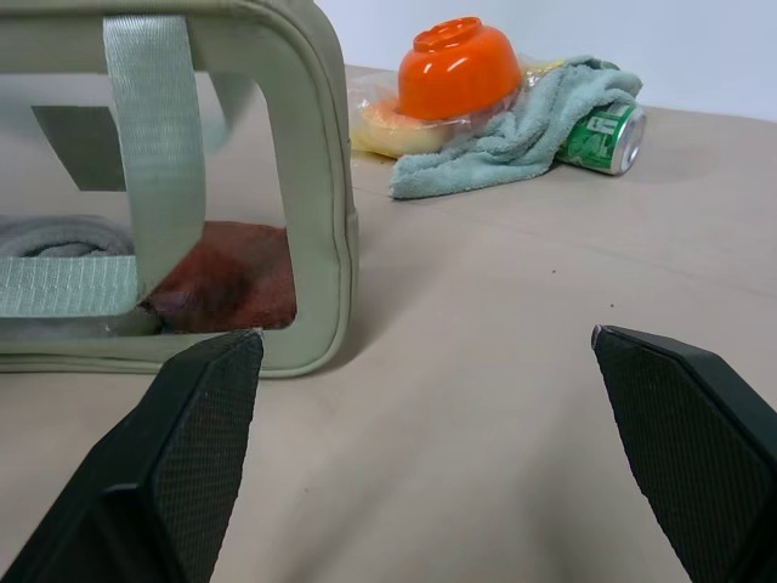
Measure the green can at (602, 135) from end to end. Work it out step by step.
Real size ≈ 5.4 cm
Endpoints: (592, 171), (611, 103)
Apparent size = √((611 - 592)² + (171 - 103)²) = 71 px
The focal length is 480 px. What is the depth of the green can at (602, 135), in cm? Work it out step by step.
Depth = focal length · real size / apparent size = 480 · 5.4 / 71 = 36.5 cm
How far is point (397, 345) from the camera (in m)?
0.240
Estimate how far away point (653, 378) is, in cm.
7.9
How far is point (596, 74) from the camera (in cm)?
39.2
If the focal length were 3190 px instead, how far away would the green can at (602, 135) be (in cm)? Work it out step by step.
Depth = focal length · real size / apparent size = 3190 · 5.4 / 71 = 242.6 cm
